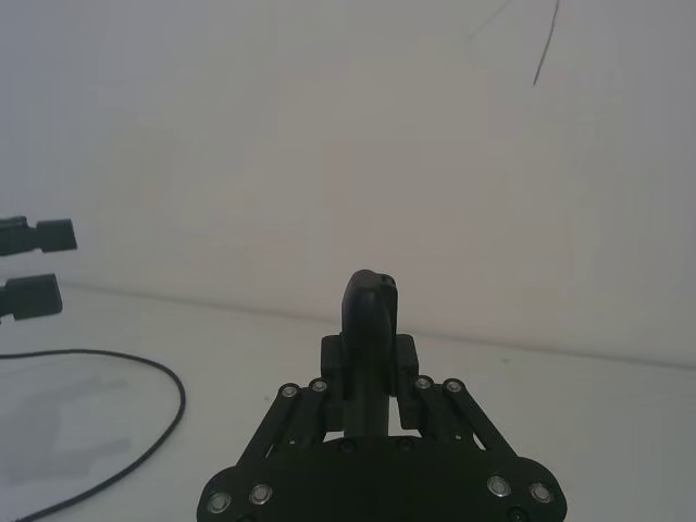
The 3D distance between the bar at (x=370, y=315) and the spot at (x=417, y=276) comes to 38.9 cm.
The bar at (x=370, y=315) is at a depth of 15.3 cm.
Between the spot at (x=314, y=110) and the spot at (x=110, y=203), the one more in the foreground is the spot at (x=314, y=110).
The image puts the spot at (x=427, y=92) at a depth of 44.2 cm.
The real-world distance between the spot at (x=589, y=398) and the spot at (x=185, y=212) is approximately 51.8 cm.
